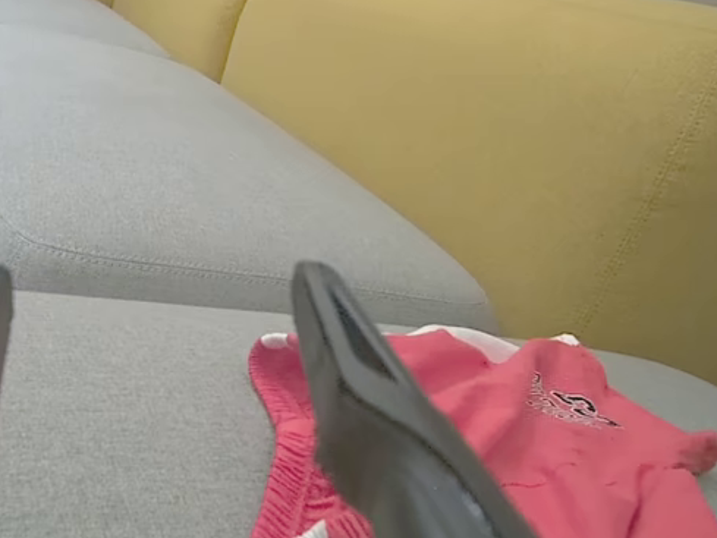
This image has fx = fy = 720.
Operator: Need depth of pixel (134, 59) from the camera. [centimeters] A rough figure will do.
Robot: Depth: 132 cm.
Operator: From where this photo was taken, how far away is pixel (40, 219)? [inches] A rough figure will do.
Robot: 22 in or so.
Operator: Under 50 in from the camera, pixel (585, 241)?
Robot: Yes
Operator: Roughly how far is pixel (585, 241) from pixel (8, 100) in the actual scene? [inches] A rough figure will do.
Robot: My estimate is 27 in.
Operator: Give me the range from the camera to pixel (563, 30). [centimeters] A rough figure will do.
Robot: Its depth is about 91 cm.
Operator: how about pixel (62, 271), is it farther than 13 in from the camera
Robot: Yes
